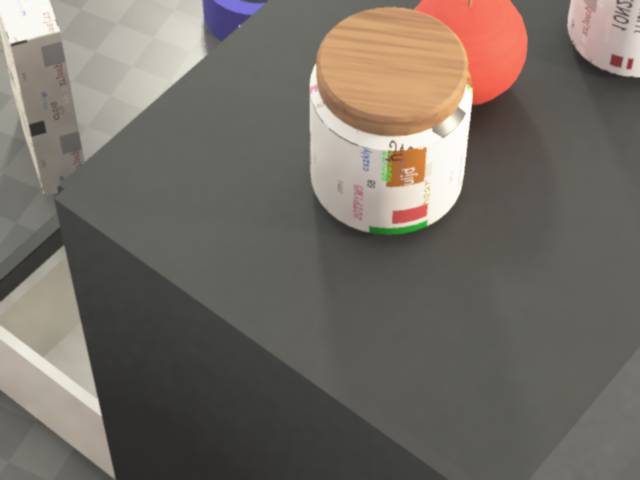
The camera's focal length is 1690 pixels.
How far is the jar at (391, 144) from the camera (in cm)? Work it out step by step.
Real size ≈ 12.0 cm
Edges: (391, 7), (391, 233)
Apparent size = 233 - 7 = 226 px
Distance = focal length × real size / apparent size = 1690 × 12.0 / 226 = 89.7 cm
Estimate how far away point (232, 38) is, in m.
1.004
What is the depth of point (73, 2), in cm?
153.2
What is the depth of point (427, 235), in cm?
90.9
